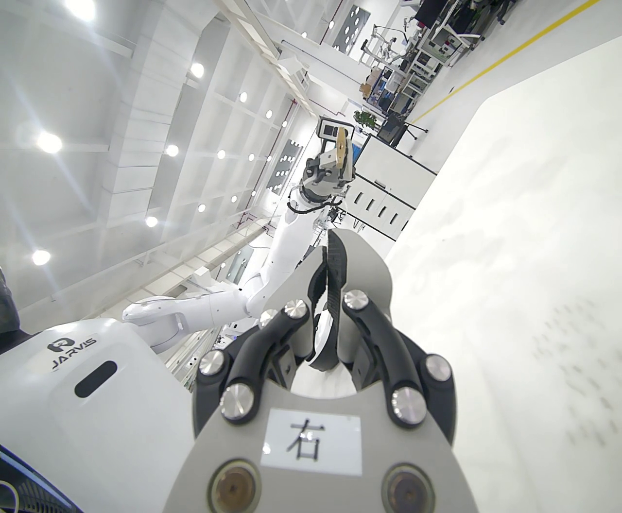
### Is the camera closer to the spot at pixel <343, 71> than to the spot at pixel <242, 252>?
yes

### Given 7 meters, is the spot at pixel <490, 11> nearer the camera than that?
yes

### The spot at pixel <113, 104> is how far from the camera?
3.11 meters

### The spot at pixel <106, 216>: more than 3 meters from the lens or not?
yes

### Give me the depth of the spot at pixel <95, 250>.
3.97 meters

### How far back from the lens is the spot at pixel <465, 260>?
0.35 meters

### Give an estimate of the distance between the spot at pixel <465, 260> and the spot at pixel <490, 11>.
4.93 meters

